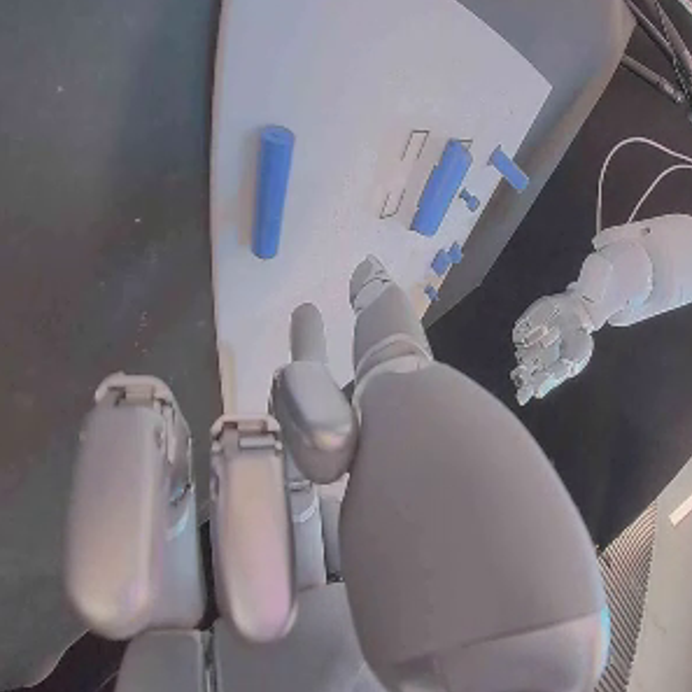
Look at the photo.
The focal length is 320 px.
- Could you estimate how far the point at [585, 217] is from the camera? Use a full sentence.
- The picture puts the point at [585, 217] at a depth of 600 mm.
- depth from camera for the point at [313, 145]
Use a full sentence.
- The z-distance from the camera to the point at [313, 145] is 144 mm.
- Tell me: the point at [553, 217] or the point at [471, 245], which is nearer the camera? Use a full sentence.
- Out of the point at [553, 217] and the point at [471, 245], closest to the camera is the point at [471, 245].
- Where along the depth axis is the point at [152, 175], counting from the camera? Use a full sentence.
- The distance from the camera to the point at [152, 175] is 100 mm.
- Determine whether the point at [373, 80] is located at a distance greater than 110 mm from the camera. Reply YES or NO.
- YES
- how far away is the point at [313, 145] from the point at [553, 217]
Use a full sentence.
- The distance from the point at [553, 217] to the point at [313, 145] is 757 mm.
